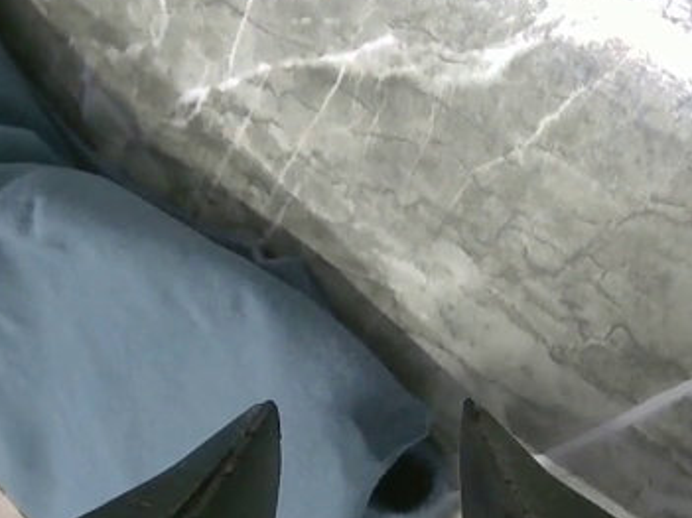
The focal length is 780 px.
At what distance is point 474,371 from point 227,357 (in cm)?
5.7

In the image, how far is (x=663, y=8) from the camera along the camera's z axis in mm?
99

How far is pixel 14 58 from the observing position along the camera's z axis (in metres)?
0.250

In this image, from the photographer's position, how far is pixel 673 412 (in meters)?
0.120

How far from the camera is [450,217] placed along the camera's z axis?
0.459ft

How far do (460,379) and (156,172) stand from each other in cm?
10.5

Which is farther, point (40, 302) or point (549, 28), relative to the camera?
point (40, 302)

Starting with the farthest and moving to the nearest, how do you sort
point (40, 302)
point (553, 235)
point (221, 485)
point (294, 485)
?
point (40, 302) → point (294, 485) → point (553, 235) → point (221, 485)

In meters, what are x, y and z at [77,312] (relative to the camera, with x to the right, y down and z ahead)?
(-0.071, 0.015, 0.209)

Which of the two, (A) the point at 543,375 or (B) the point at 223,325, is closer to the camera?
(A) the point at 543,375

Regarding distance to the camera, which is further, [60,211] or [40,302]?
[40,302]

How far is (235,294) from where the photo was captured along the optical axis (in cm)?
16.5

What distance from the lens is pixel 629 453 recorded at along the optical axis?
13.0cm

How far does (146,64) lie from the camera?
19.4cm

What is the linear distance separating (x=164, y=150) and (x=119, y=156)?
2.7 centimetres

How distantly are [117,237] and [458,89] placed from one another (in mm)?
90

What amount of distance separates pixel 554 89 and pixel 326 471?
8.9 centimetres

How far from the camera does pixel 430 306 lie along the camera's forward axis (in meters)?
0.153

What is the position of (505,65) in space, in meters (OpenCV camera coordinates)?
(0.024, -0.029, 0.119)

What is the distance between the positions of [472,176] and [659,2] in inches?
1.68

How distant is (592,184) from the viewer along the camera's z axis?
11.6cm

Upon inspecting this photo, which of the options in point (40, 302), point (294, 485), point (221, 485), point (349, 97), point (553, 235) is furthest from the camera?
point (40, 302)

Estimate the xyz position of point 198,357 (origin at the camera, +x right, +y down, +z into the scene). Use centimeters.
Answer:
(-3.4, 2.3, 18.2)
